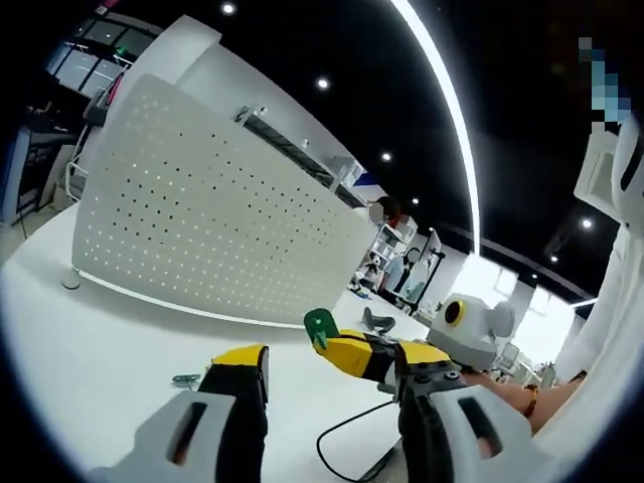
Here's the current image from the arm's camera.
For pixel (285, 92) versus pixel (321, 380), closer to the camera is pixel (321, 380).
For pixel (318, 148) versus pixel (406, 125), closer to the camera is pixel (406, 125).
For pixel (328, 401) versus pixel (428, 132), closer to the camera is pixel (328, 401).
The estimated depth of pixel (367, 295) from the camera is 1.8m.
